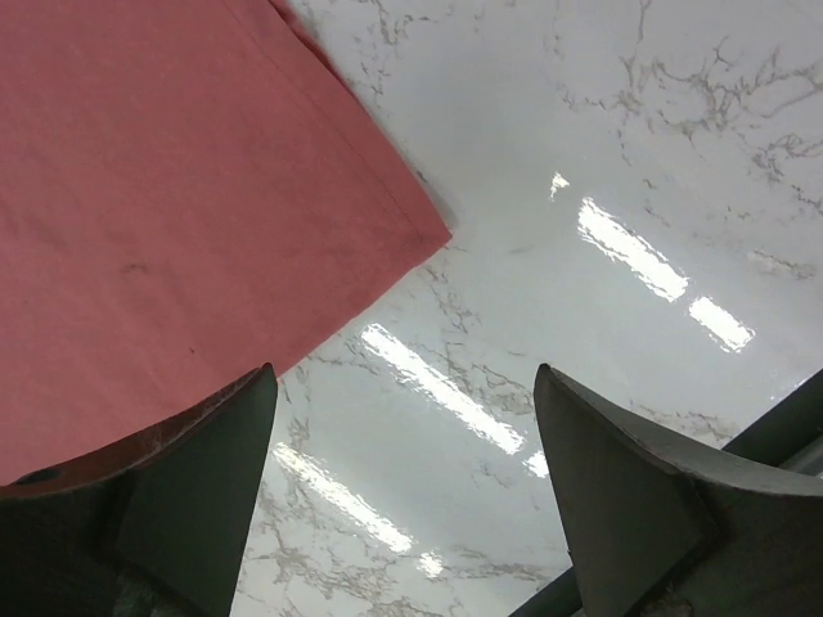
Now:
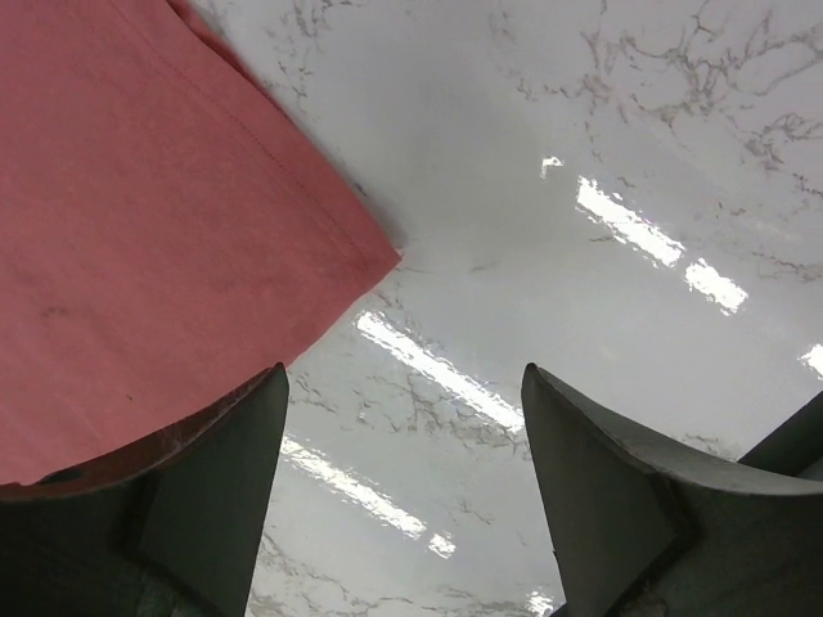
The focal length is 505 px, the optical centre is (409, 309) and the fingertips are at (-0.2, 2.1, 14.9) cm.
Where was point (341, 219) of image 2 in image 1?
[402, 200]
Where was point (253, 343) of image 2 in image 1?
[311, 307]
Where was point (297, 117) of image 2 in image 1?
[373, 111]
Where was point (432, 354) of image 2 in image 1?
[469, 325]
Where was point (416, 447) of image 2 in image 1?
[446, 412]
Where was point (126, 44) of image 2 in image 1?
[234, 40]
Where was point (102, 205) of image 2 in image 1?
[192, 176]
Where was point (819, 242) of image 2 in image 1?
[812, 245]
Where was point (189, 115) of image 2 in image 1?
[281, 103]
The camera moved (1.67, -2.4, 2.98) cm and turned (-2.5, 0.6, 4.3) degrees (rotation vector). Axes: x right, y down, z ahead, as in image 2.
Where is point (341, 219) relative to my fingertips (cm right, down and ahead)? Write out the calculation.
Match in image 1: (402, 200)
Lens distortion: small
With the camera's turn undone = (402, 200) rotated by (2.5, -0.6, -4.3) degrees = (388, 178)
Shift in x = 388 - 341 = 47 px
Pixels from centre = 388 - 409 = -21 px
Depth = (focal length · move right - pixels from centre · move ahead) / shift = (505 · 1.67 - (-21) · 2.98) / 47 = (843.35 - (-62.58)) / 47 = 905.93 / 47 = 19.3 cm
Right of the camera = (x - centre x) · depth / focal length = (341 - 409) · 19.3 / 505 = -2.6 cm
Down from the camera = (y - centre y) · depth / focal length = (219 - 309) · 19.3 / 505 = -3.4 cm
From the fingertips = (right, down, depth) - fingertips = (-2.6, -3.4, 19.3) - (-0.2, 2.1, 14.9) = (-2.4, -5.5, 4.4) cm
Would closing now pinch that exact spot? no
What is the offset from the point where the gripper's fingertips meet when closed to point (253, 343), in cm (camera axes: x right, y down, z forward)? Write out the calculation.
Match in image 1: (311, 307)
Lens distortion: small
With the camera's turn undone = (311, 307) rotated by (2.5, -0.6, -4.3) degrees = (305, 293)
Shift in x = 305 - 253 = 52 px
Pixels from centre = 305 - 409 = -104 px
Depth = (focal length · move right - pixels from centre · move ahead) / shift = (505 · 1.67 - (-104) · 2.98) / 52 = (843.35 - (-309.92)) / 52 = 1153.27 / 52 = 22.2 cm
Right of the camera = (x - centre x) · depth / focal length = (253 - 409) · 22.2 / 505 = -6.9 cm
Down from the camera = (y - centre y) · depth / focal length = (343 - 309) · 22.2 / 505 = 1.5 cm
From the fingertips = (right, down, depth) - fingertips = (-6.9, 1.5, 22.2) - (-0.2, 2.1, 14.9) = (-6.7, -0.6, 7.3) cm
Would closing now pinch that exact spot? no
